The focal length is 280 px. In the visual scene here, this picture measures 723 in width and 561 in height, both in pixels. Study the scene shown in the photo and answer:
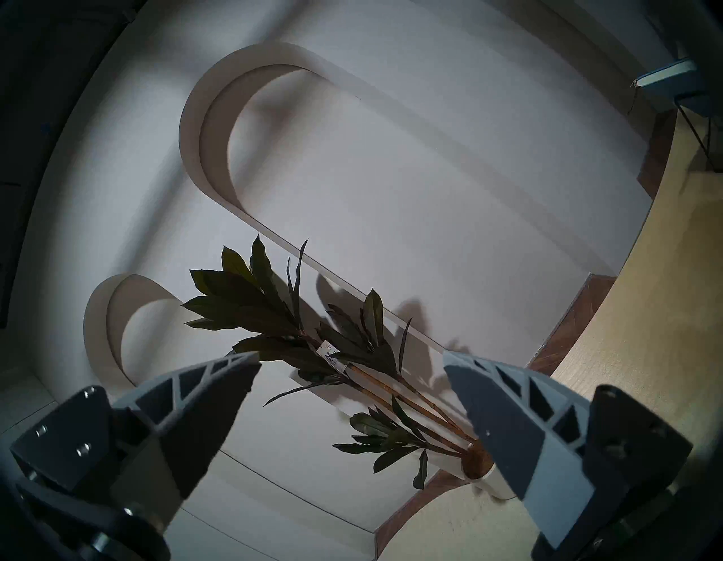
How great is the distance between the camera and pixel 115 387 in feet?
4.476

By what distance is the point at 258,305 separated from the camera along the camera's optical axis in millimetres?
924

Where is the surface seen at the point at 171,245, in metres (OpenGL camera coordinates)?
(-0.852, 0.153, -1.206)

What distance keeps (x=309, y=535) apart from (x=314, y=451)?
21.08 inches

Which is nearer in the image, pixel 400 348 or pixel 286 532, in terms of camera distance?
pixel 400 348

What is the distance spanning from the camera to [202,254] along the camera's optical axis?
120.3 cm

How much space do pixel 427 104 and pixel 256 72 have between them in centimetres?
90.4

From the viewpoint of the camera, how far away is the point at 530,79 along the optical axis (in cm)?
123.4

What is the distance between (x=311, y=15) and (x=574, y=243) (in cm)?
165.0

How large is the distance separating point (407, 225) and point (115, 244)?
4.829 ft

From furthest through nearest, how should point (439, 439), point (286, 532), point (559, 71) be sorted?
point (286, 532), point (559, 71), point (439, 439)

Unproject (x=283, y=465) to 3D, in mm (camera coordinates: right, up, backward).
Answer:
(-422, -1107, -1510)

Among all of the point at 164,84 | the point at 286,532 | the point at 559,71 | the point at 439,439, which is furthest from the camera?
the point at 286,532

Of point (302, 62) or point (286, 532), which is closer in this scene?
point (302, 62)

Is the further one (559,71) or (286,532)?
(286,532)

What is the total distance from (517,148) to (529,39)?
2.637ft

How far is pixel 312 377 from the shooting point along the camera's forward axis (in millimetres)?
1093

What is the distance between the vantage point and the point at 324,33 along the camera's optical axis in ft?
3.542

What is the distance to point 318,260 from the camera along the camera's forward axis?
138.8 centimetres

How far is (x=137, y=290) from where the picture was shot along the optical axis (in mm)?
1426

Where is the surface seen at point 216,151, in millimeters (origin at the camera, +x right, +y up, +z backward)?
(-717, 656, -1343)

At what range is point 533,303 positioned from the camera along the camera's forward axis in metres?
1.364

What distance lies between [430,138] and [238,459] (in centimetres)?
206.5
